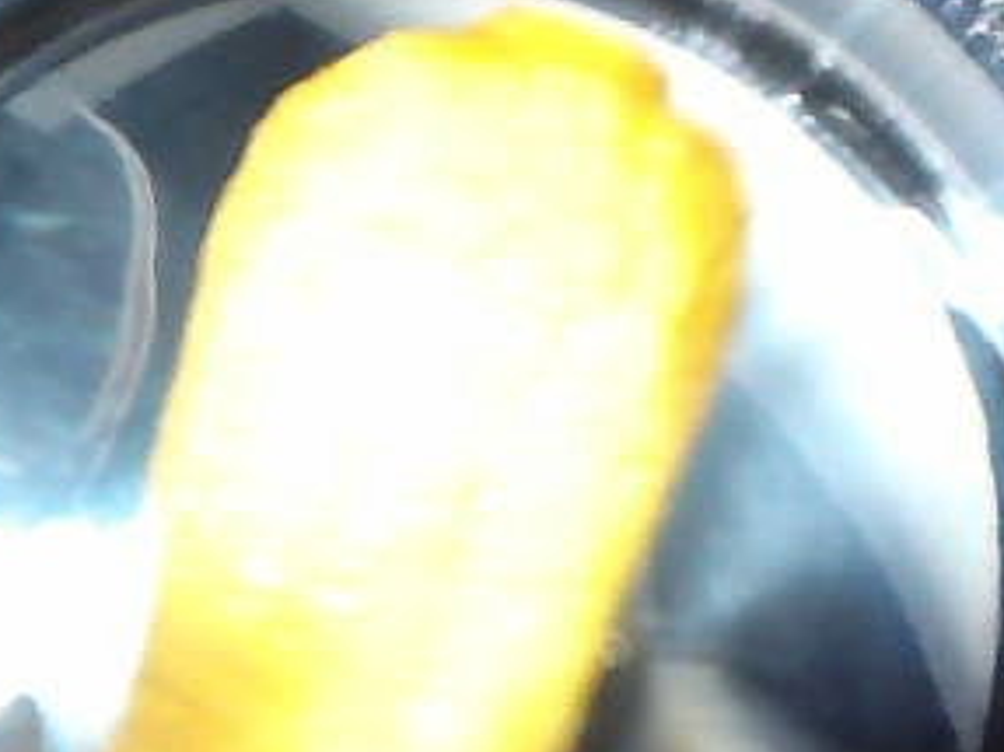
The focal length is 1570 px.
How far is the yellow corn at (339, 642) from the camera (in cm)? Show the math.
Actual span ≈ 2.9 cm
Edge pixels: (150, 596), (585, 703)
Apparent span = √((585 − 150)² + (703 − 596)²) = 448 px
Depth = focal length × actual span ÷ apparent span = 1570 × 2.9 ÷ 448 = 10.2 cm
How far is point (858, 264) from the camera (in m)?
0.15
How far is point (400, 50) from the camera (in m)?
0.11
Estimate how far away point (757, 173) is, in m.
0.15
